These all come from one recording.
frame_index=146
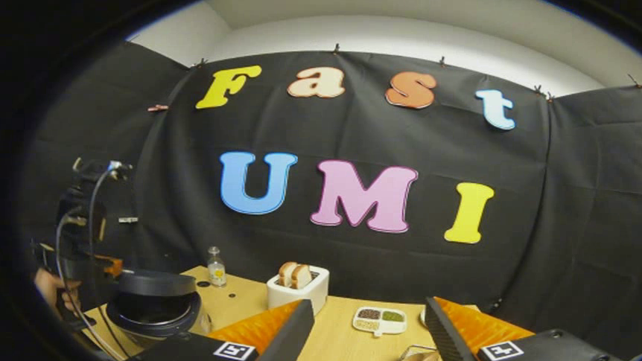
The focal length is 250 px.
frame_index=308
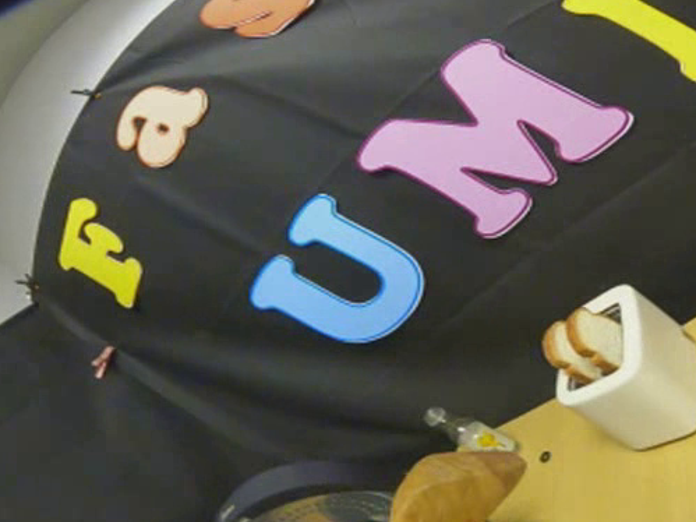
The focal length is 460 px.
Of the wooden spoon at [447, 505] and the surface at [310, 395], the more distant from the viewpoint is the surface at [310, 395].
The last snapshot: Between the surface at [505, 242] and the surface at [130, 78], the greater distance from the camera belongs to the surface at [130, 78].
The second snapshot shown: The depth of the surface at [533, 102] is 24 in.
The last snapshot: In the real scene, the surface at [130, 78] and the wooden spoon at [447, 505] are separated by 44 in, point to point.
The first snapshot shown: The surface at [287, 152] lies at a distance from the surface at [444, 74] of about 30 in.
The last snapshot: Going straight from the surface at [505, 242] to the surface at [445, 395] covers 16 in.
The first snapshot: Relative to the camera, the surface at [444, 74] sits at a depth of 32 in.
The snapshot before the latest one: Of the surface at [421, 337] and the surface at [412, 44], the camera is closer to the surface at [421, 337].
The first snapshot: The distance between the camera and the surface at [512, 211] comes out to 28 in.
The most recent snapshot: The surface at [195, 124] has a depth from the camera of 33 in.
